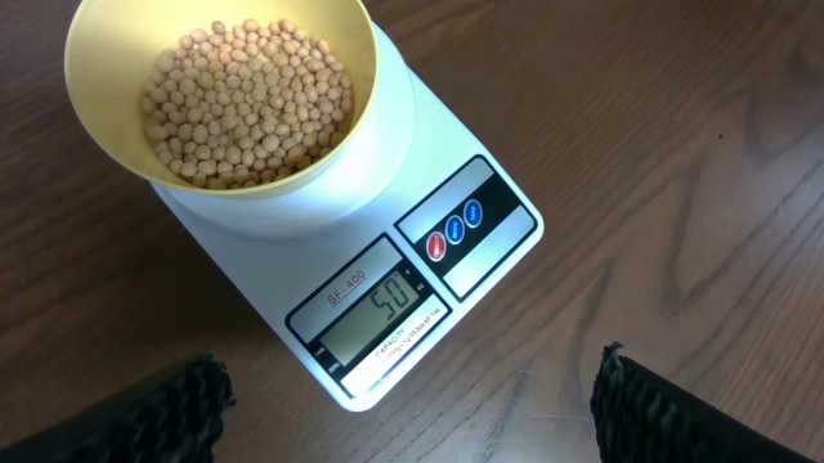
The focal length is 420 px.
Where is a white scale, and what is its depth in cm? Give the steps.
Location: (365, 257)
Edge pixels: (252, 306), (460, 123)
Size in the image = sqrt((460 - 252)^2 + (306 - 123)^2) = 277 px
Actual size ≈ 15.1 cm
Depth = focal length * actual size / size in the image = 420 * 15.1 / 277 = 22.9 cm
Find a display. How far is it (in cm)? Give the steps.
Location: (390, 300)
Edge pixels: (331, 351), (408, 283)
Size in the image = sqrt((408 - 331)^2 + (351 - 283)^2) = 103 px
Actual size ≈ 5.1 cm
Depth = focal length * actual size / size in the image = 420 * 5.1 / 103 = 20.8 cm
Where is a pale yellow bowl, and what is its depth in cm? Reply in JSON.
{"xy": [124, 30], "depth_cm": 17.0}
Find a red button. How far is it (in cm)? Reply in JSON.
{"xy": [435, 242], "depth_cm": 22.8}
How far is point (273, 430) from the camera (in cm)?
20.8
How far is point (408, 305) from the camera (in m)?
0.219
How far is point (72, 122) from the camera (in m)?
0.231
